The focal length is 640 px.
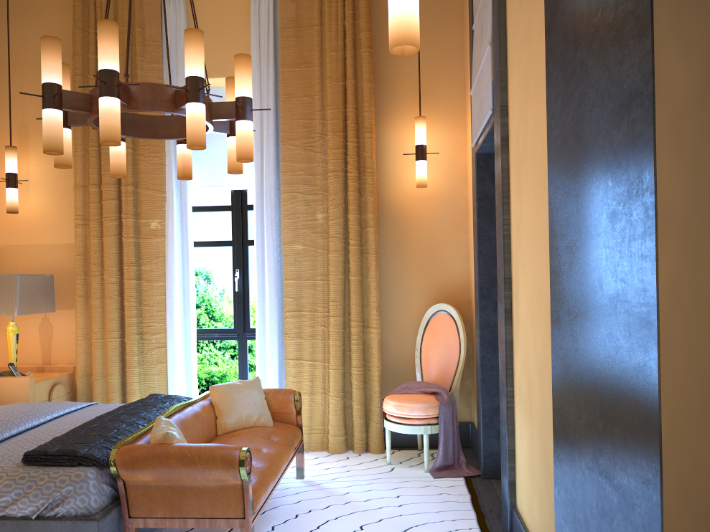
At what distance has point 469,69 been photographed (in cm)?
446

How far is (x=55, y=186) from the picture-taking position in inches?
208

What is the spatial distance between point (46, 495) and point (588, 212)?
259 cm

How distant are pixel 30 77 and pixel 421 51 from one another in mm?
3224

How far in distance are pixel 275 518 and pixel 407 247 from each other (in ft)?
7.73

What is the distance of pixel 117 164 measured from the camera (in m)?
3.60

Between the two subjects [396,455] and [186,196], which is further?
[186,196]

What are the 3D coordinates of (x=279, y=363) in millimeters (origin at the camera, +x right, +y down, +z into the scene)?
(-596, 769, 5011)

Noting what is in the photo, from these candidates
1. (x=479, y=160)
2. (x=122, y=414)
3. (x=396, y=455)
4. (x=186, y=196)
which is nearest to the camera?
(x=122, y=414)

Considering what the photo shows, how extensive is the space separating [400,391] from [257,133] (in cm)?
229

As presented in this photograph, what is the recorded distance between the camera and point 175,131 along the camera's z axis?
356 centimetres

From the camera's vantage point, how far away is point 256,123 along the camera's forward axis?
199 inches

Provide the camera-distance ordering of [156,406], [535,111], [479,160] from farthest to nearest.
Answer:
1. [479,160]
2. [156,406]
3. [535,111]

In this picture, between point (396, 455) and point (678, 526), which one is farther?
point (396, 455)

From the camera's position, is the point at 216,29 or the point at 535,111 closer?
the point at 535,111

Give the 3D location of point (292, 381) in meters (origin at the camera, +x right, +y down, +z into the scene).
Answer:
(-0.49, 0.90, 4.96)

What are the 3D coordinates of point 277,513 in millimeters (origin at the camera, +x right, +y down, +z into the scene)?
(-443, 1416, 3597)

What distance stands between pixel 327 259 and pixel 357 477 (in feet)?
5.44

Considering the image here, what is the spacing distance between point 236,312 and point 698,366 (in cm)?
490

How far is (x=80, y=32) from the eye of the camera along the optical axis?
201 inches

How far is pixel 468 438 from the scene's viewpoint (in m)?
4.97

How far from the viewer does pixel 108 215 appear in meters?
5.01

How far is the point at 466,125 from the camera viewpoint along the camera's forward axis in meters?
5.04
